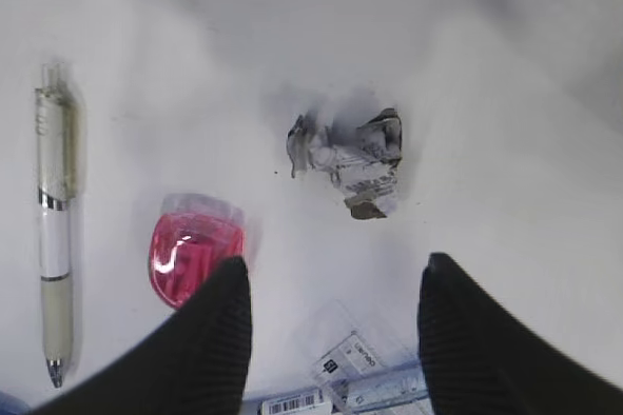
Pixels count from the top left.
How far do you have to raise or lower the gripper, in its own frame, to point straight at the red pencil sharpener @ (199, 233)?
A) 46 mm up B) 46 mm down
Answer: B
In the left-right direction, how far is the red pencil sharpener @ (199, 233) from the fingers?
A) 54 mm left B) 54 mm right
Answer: A
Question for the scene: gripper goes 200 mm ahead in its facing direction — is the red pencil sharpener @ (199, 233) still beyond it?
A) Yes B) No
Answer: B
